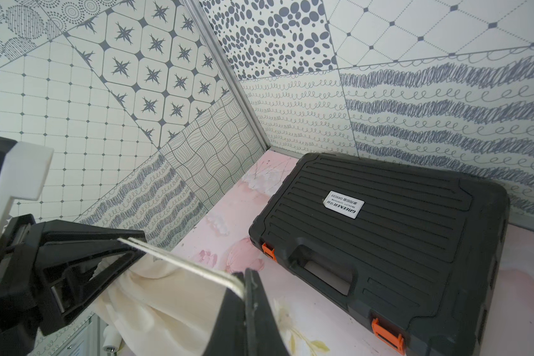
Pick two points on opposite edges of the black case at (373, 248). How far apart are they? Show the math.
Actual span: about 27.9 cm
Endpoints: (357, 320), (393, 163)
Span in the image = sqrt((393 - 357)^2 + (320 - 163)^2) = 161 px
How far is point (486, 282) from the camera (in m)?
0.264
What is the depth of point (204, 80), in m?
0.702
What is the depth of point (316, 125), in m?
0.589
